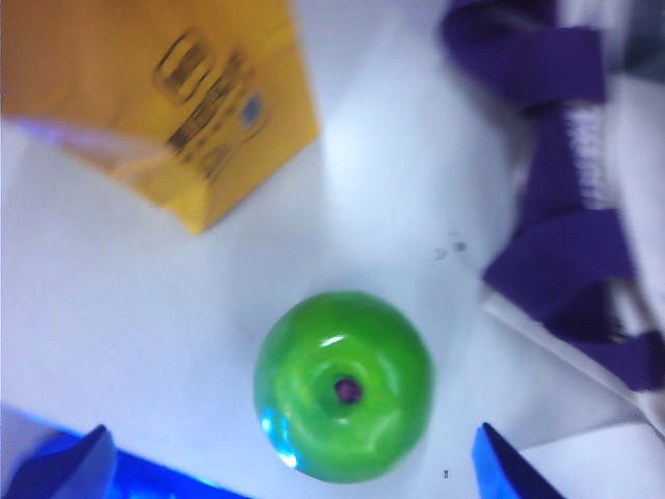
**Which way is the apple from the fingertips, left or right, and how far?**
right: 0.4 in

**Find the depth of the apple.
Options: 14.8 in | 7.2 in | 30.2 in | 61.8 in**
7.2 in

